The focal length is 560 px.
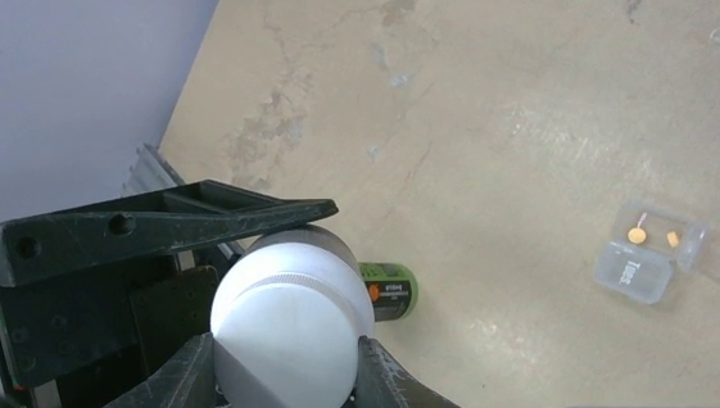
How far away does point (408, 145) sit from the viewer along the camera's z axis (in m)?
0.506

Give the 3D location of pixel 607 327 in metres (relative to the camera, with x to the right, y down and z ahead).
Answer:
(0.164, 0.083, 0.394)

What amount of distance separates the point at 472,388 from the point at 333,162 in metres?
0.246

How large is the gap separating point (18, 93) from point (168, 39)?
19.9 centimetres

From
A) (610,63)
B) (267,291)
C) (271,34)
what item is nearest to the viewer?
(267,291)

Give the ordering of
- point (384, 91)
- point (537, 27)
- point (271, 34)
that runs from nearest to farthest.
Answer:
1. point (537, 27)
2. point (384, 91)
3. point (271, 34)

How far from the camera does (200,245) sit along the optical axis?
8.16 inches

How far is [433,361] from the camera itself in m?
0.471

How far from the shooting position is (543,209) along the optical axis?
0.428 m

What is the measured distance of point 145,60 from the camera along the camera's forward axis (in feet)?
2.325

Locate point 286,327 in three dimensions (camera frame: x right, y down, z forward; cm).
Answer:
(-1.9, 3.2, 14.2)

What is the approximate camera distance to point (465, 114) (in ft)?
1.552

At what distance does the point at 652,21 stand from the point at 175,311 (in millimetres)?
359

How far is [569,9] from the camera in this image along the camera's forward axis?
0.428m

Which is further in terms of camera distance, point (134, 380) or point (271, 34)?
point (271, 34)

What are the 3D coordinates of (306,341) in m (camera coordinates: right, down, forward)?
(-0.014, 0.035, 0.142)

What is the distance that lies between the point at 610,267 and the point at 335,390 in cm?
29.9

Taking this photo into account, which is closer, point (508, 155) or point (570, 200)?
point (570, 200)

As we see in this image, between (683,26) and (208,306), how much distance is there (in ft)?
1.139

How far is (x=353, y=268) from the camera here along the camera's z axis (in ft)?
0.572

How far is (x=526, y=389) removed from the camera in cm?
42.3

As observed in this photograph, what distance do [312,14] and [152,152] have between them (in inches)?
12.97

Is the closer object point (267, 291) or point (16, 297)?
point (267, 291)
